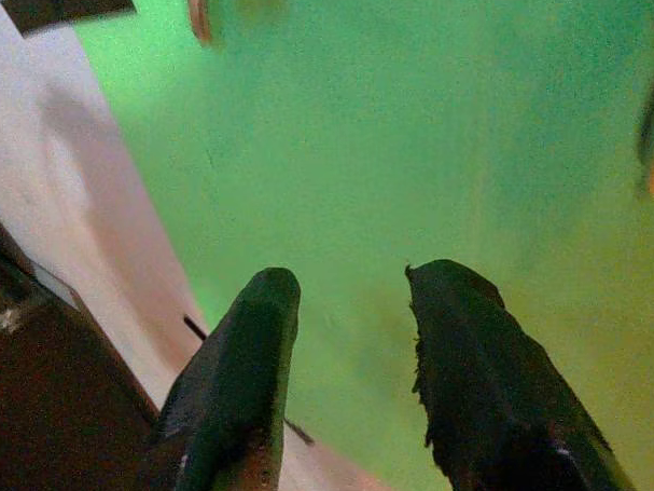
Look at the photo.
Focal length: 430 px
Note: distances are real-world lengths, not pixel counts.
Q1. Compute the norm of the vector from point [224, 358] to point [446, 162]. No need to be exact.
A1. Approx. 80 mm.

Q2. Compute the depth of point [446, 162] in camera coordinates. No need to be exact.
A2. Approx. 114 mm.

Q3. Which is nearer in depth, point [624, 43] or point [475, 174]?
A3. Point [624, 43].

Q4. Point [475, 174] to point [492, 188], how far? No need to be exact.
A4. Approx. 6 mm.

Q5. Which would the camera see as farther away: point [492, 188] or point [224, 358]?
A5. Point [492, 188].

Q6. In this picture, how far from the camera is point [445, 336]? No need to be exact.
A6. Approx. 75 mm.

